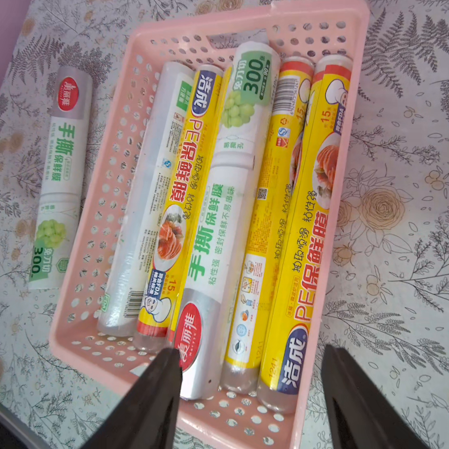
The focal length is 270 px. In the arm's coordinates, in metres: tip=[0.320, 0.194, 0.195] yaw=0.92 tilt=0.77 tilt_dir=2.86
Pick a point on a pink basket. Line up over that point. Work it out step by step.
Pink basket: pixel (314, 29)
Going straight down, the gripper lands at: (308, 318)
Gap right in the image ≈ 0.021 m
Gap up in the image ≈ 0.240 m
Image right, in the arm's axes = (cos(yaw), sin(yaw)) = (cos(0.92), sin(0.92)) = (0.606, 0.796)
Image up, in the arm's axes = (-sin(yaw), cos(yaw)) = (-0.796, 0.606)
Move = gap right · image right + gap up · image up = 0.021 · (0.606, 0.796) + 0.240 · (-0.796, 0.606) = (-0.178, 0.162) m
Goal = tip + move = (0.320, 0.194) + (-0.178, 0.162) = (0.142, 0.356) m
Distance to move = √((-0.178)² + 0.162²) = 0.241 m
Lined up before the move (within 0.02 m)? 0.241 ≥ 0.02, so no
